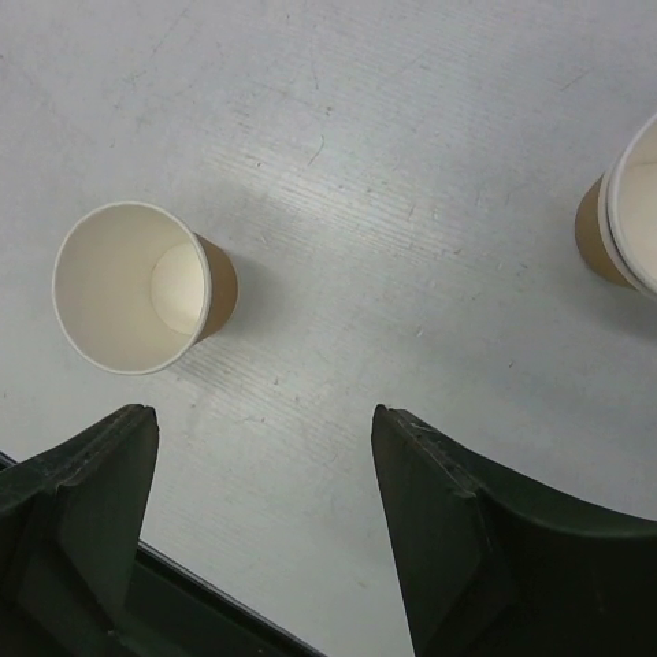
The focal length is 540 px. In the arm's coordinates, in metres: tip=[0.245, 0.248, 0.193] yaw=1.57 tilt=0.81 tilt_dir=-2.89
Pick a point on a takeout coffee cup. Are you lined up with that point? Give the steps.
Takeout coffee cup: pixel (641, 219)
Spot straight below the gripper: (338, 331)
Error right in the image ≈ 0.159 m
Error up in the image ≈ 0.065 m
Image right, in the arm's axes = (cos(yaw), sin(yaw)) = (cos(1.57), sin(1.57)) = (0.001, 1.000)
Image up, in the arm's axes = (-sin(yaw), cos(yaw)) = (-1.000, 0.001)
Move = error right × image right + error up × image up = 0.159 × (0.001, 1.000) + 0.065 × (-1.000, 0.001) = (-0.065, 0.159) m
Target = tip + move = (0.245, 0.248) + (-0.065, 0.159) = (0.180, 0.407) m
Length of the move = √((-0.065)² + 0.159²) = 0.172 m
Lined up (within 0.02 m)? 0.172 ≥ 0.02, so no
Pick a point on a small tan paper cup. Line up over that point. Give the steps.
Small tan paper cup: pixel (145, 288)
Spot straight below the gripper: (338, 331)
Error right in the image ≈ -0.128 m
Error up in the image ≈ 0.026 m
Image right, in the arm's axes = (cos(yaw), sin(yaw)) = (cos(1.57), sin(1.57)) = (0.001, 1.000)
Image up, in the arm's axes = (-sin(yaw), cos(yaw)) = (-1.000, 0.001)
Move = error right × image right + error up × image up = -0.128 × (0.001, 1.000) + 0.026 × (-1.000, 0.001) = (-0.026, -0.128) m
Target = tip + move = (0.245, 0.248) + (-0.026, -0.128) = (0.219, 0.120) m
Length of the move = √((-0.026)² + (-0.128)²) = 0.131 m
Lined up before moving (within 0.02 m)? 0.131 ≥ 0.02, so no
